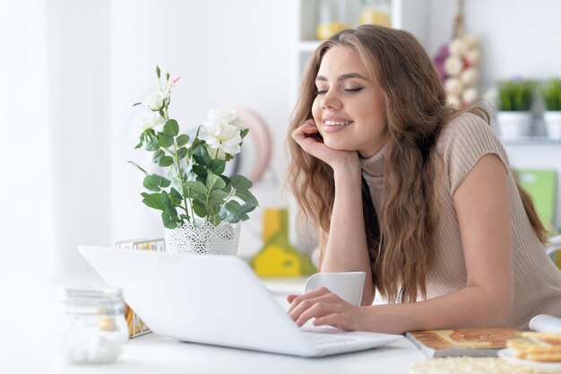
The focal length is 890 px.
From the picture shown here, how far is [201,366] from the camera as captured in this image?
1.17m

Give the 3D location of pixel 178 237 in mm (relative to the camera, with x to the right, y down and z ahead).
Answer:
(-162, 80, 1411)

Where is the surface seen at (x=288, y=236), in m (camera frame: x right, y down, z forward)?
(0.03, 0.20, 3.67)

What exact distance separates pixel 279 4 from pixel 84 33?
0.85 metres

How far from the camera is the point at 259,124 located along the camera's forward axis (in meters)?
3.71

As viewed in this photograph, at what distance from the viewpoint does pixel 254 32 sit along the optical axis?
3.90 meters

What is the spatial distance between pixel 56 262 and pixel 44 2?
1.00 metres

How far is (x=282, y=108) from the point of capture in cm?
382

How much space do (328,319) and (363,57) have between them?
0.63m

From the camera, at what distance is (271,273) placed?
3617 mm

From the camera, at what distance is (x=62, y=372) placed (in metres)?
1.12

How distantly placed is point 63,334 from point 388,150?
33.4 inches

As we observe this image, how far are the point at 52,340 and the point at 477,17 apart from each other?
2.71 metres

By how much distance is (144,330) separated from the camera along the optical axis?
4.64ft

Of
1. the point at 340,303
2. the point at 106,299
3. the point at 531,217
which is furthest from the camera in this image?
the point at 531,217

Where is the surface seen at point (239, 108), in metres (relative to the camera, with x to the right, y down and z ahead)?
(-0.17, -0.33, 3.79)

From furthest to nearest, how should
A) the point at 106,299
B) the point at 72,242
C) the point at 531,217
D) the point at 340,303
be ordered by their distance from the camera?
the point at 72,242, the point at 531,217, the point at 340,303, the point at 106,299

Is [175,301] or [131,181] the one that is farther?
[131,181]

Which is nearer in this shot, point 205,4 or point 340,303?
point 340,303

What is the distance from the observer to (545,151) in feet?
11.6

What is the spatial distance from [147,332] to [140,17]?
2.69m

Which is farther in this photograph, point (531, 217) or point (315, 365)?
point (531, 217)

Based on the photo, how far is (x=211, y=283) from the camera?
117 centimetres
